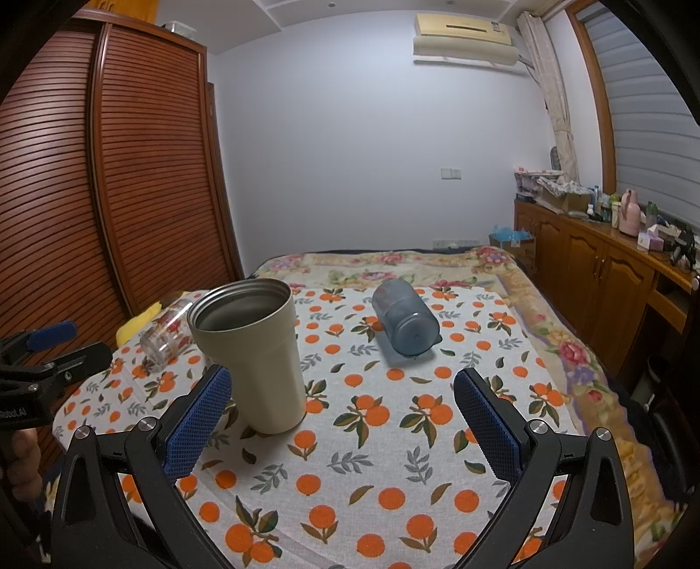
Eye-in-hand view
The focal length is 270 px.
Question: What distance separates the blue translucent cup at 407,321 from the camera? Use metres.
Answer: Approx. 0.30 metres.

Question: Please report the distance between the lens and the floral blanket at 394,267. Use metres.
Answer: Approx. 1.33 metres.

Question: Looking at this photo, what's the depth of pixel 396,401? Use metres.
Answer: Approx. 0.26 metres.

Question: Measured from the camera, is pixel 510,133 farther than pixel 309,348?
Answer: Yes.

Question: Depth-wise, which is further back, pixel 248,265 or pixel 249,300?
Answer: Pixel 248,265.

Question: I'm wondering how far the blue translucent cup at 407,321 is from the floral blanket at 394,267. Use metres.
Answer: Approx. 1.05 metres.

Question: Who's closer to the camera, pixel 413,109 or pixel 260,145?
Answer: Pixel 413,109.

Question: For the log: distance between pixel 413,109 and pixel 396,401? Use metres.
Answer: Approx. 2.20 metres.

